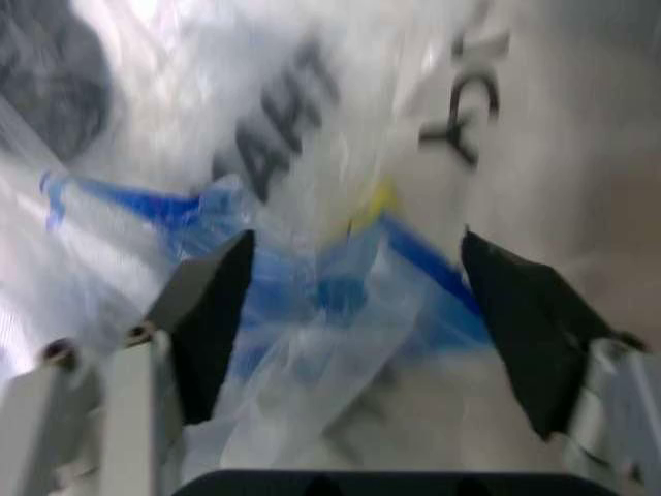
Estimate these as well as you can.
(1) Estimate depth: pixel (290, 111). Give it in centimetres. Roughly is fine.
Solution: 17 cm
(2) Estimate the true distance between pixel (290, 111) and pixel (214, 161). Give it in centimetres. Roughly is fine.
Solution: 4 cm
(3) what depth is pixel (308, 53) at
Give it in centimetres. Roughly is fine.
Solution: 17 cm
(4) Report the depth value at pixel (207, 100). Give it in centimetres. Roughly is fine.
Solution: 16 cm
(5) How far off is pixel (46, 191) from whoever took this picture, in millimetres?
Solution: 129 mm
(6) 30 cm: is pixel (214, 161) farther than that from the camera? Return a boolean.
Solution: false
